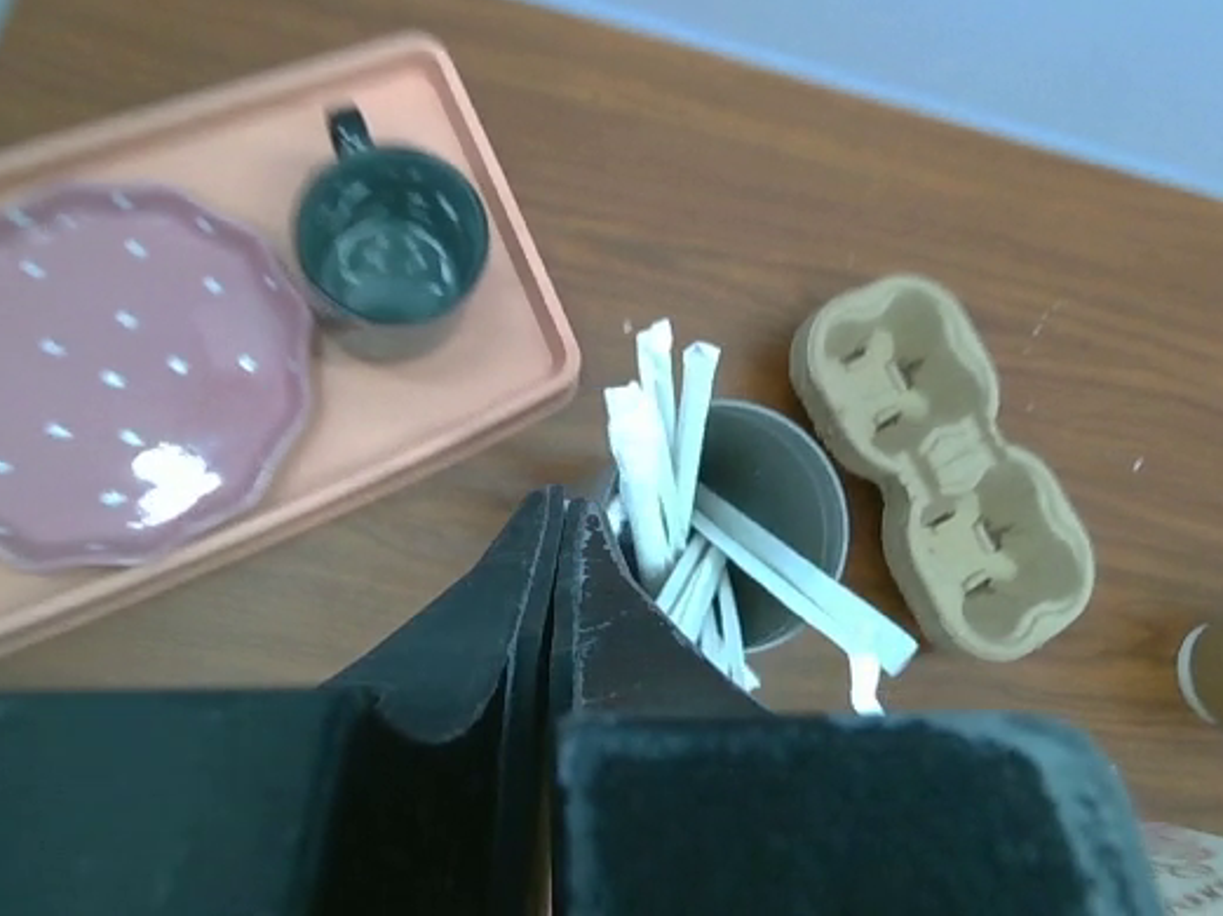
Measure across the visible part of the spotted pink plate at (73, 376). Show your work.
Actual size: about 19.3 cm
Opposite edges: (4, 204), (176, 547)
Size in pixels = sqrt((176 - 4)^2 + (547 - 204)^2) = 384 px
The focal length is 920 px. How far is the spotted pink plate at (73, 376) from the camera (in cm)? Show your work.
Depth = focal length * actual size / size in pixels = 920 * 19.3 / 384 = 46.2 cm
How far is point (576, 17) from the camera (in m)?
0.602
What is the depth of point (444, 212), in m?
0.467
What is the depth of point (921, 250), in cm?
61.5
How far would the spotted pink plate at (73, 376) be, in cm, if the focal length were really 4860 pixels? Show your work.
Depth = focal length * actual size / size in pixels = 4860 * 19.3 / 384 = 244.3 cm
